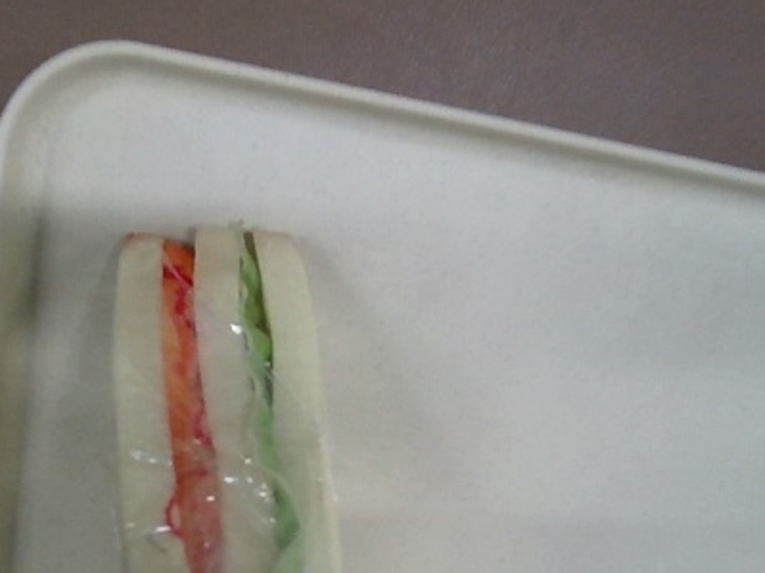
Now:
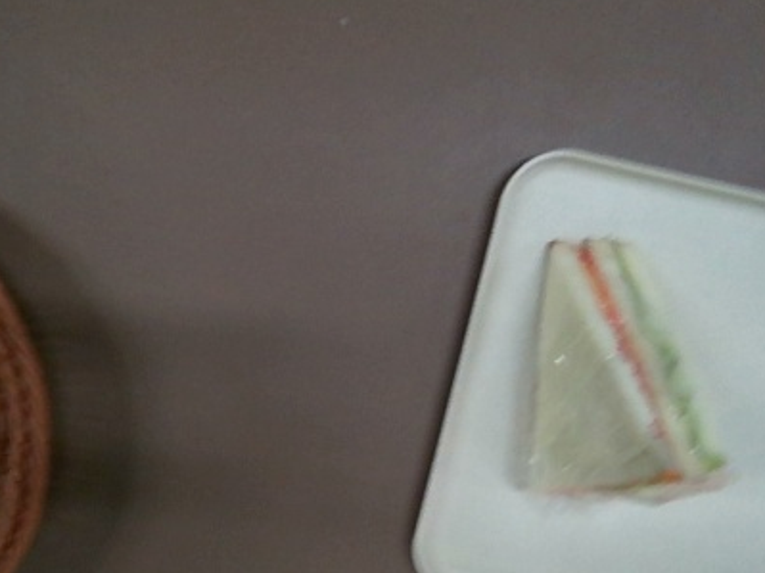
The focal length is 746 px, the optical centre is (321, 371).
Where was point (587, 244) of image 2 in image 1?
[195, 237]
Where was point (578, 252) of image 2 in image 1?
[171, 253]
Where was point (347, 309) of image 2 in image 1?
out of view
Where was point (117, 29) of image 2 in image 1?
out of view
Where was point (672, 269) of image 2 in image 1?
[376, 277]
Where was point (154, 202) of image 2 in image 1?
out of view
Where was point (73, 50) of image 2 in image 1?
out of view
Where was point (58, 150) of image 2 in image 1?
out of view
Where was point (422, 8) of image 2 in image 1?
out of view
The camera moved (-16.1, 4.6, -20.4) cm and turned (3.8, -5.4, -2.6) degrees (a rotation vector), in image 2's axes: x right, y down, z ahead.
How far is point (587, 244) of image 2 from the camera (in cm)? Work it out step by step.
Same point in image 1: (195, 237)
Lens distortion: small
With the camera's turn undone = (195, 237) rotated by (-3.8, 5.4, 2.6) degrees = (272, 285)
Parallax in x = 272 − 587 = -315 px
Pixels from centre = 272 − 321 = -49 px
Depth = (focal length × move right − pixels from centre × move ahead) ÷ parallax = (746 × (-16.1) − (-49) × (-20.4)) ÷ (-315) = (-12010.6 − 999.6) ÷ (-315) = -13010.2 ÷ (-315) = 41.3 cm
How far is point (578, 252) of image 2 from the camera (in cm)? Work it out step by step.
Same point in image 1: (171, 253)
Lens distortion: small
With the camera's turn undone = (171, 253) rotated by (-3.8, 5.4, 2.6) degrees = (248, 300)
Parallax in x = 248 − 578 = -330 px
Pixels from centre = 248 − 321 = -73 px
Depth = (focal length × move right − pixels from centre × move ahead) ÷ parallax = (746 × (-16.1) − (-73) × (-20.4)) ÷ (-330) = (-12010.6 − 1489.2) ÷ (-330) = -13499.8 ÷ (-330) = 40.9 cm
